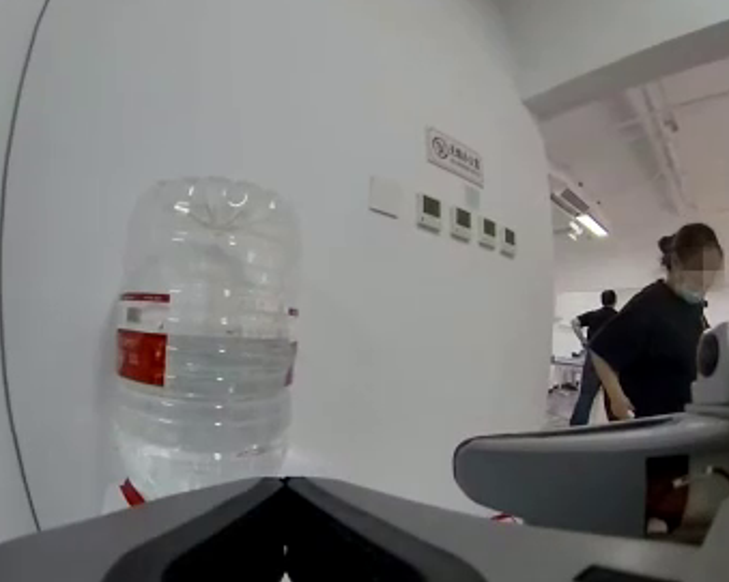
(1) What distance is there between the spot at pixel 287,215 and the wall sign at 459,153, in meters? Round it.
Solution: Approx. 0.81 meters
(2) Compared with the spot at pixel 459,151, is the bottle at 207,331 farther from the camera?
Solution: Nope
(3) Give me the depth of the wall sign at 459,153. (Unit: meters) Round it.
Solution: Approx. 1.04 meters
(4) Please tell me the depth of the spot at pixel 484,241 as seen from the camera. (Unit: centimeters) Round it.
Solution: Approx. 108 centimeters
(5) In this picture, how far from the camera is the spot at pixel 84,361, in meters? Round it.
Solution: Approx. 0.39 meters
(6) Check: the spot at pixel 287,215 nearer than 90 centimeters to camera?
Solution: Yep
